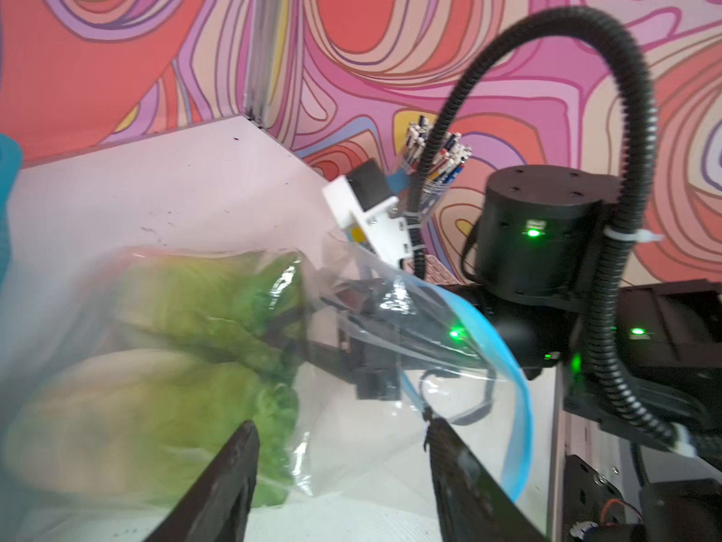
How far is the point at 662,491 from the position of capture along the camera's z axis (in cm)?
28.2

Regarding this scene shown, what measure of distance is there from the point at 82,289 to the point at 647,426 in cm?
45.3

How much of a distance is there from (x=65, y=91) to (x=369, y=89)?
1.420ft

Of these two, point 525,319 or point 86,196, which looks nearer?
point 525,319

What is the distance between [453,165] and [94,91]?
0.49m

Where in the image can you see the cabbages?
[188, 305]

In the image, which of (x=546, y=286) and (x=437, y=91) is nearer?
(x=546, y=286)

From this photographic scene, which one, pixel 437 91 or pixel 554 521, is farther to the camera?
pixel 437 91

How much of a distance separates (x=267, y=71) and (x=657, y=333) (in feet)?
2.25

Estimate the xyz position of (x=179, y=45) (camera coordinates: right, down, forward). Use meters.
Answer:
(-0.287, -0.332, 0.453)

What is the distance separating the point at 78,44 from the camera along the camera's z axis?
1.151 ft

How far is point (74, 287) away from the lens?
0.943 ft

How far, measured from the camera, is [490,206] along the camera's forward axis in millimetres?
185

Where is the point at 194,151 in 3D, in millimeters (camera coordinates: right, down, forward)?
(-276, -183, 479)

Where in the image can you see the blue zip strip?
(515, 375)

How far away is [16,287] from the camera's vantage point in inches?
10.49

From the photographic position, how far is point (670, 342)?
17.1cm

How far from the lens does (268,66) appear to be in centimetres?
59.1

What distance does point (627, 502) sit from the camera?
1.285 feet
